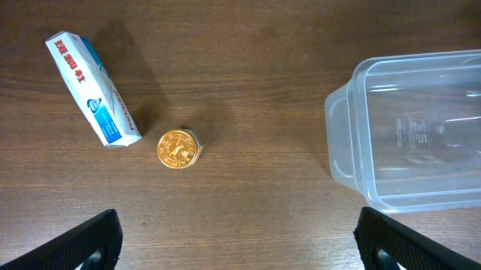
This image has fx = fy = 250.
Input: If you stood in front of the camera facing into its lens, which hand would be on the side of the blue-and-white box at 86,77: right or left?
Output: right
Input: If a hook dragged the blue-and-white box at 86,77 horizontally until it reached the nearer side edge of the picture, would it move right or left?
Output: left
